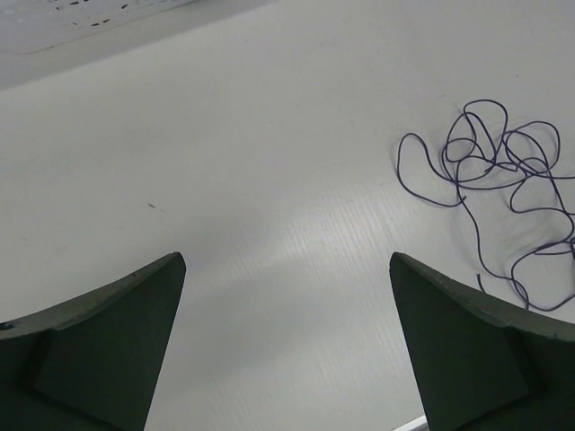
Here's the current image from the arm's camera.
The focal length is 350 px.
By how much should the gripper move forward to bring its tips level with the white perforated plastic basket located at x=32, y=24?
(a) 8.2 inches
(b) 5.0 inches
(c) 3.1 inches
a

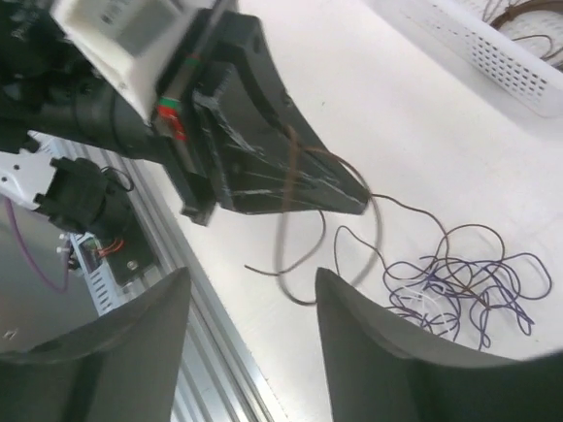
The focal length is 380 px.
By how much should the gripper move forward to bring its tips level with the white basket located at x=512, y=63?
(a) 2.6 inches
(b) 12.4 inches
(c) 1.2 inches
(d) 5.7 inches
b

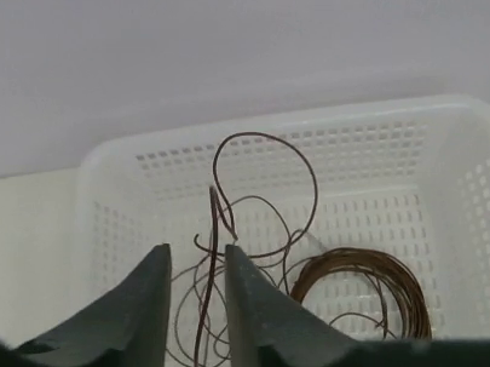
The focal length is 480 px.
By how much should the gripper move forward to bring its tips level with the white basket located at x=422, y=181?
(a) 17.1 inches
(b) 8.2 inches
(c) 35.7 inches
b

